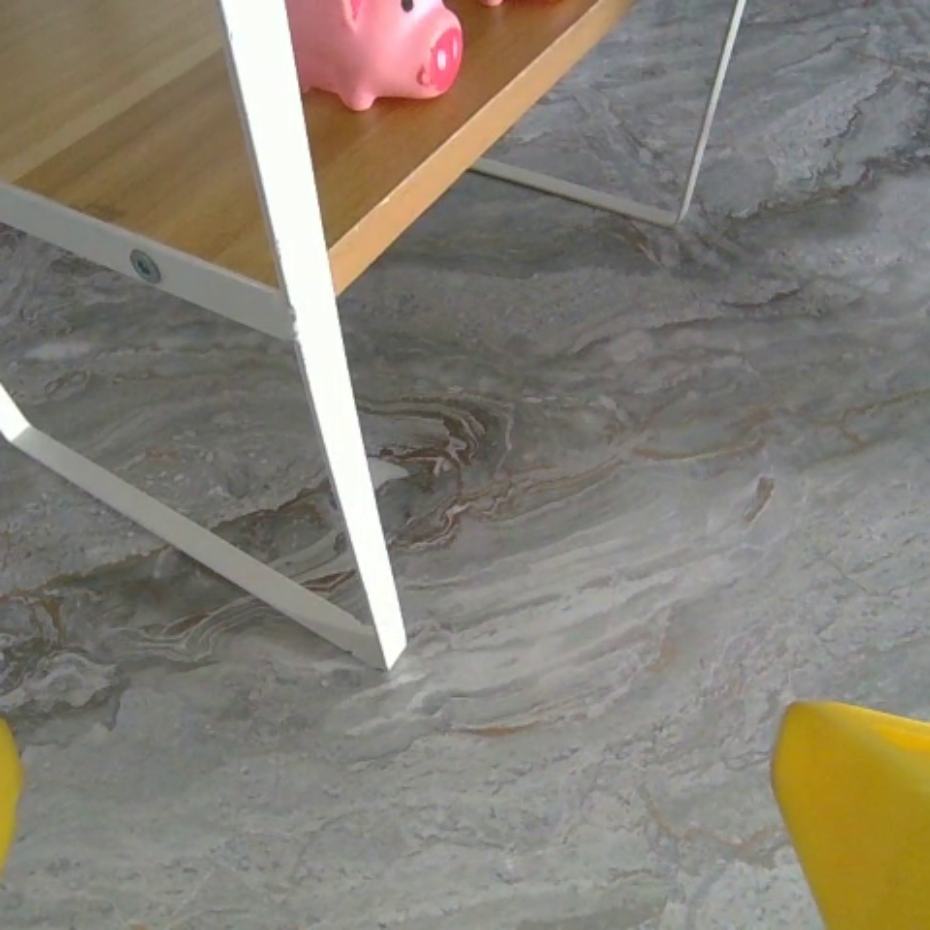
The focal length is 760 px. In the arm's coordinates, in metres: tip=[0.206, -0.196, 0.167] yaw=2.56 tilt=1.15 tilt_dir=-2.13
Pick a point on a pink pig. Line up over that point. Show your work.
Pink pig: at (371, 43)
Going straight down, the gripper lands: below the image
Error right in the image ≈ -0.001 m
Error up in the image ≈ 0.137 m
Image right, in the arm's axes = (cos(yaw), sin(yaw)) = (cos(2.56), sin(2.56)) = (-0.836, 0.549)
Image up, in the arm's axes = (-sin(yaw), cos(yaw)) = (-0.549, -0.836)
Move = error right × image right + error up × image up = -0.001 × (-0.836, 0.549) + 0.137 × (-0.549, -0.836) = (-0.074, -0.115) m
Target = tip + move = (0.206, -0.196) + (-0.074, -0.115) = (0.132, -0.311) m
Distance to move = √((-0.074)² + (-0.115)²) = 0.137 m
Lined up before the move (within 0.02 m)? 0.137 ≥ 0.02, so no
